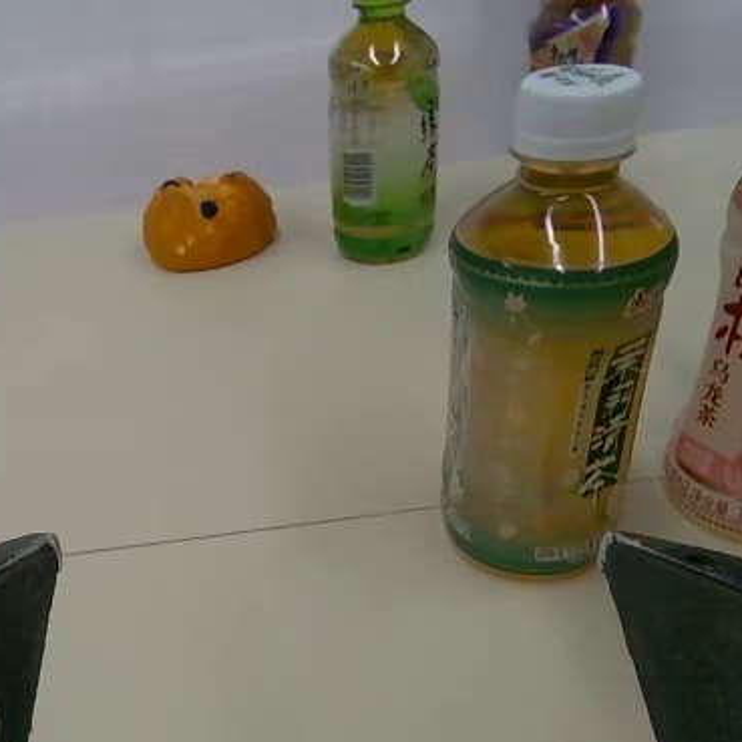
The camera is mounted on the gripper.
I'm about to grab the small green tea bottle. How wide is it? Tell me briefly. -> About 0.057 meters.
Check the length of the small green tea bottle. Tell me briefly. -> I'd say 0.150 meters.
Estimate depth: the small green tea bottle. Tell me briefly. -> Close to 0.214 meters.
